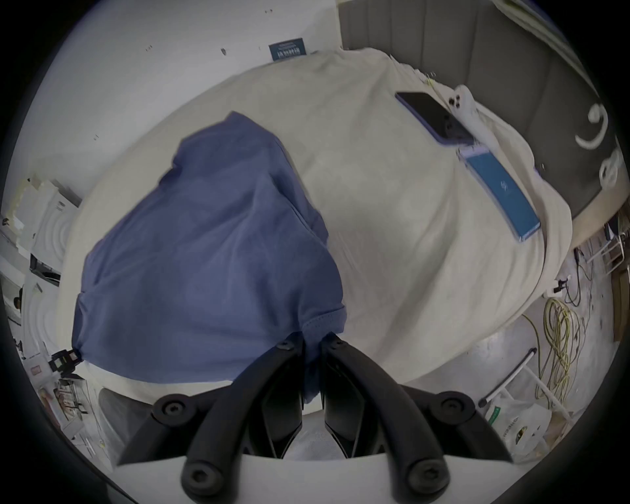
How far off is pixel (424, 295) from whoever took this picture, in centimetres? 14.0 centimetres
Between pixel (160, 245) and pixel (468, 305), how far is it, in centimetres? 38.2 centimetres
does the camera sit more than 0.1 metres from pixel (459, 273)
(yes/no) Yes
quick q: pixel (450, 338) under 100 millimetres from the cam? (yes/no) No
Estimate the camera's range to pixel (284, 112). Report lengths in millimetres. 271 millimetres
